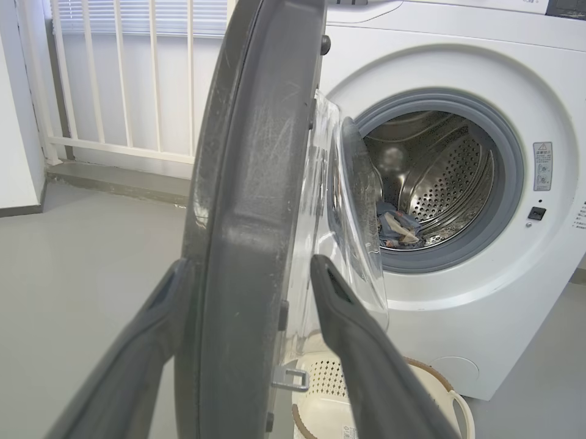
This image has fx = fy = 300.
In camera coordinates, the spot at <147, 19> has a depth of 106.8 centimetres.
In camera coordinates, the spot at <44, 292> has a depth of 74.5 centimetres.
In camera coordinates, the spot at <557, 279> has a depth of 53.4 centimetres.
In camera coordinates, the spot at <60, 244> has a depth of 94.3 centimetres.
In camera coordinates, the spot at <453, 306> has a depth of 58.6 centimetres.
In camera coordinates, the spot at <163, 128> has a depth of 123.3 centimetres.
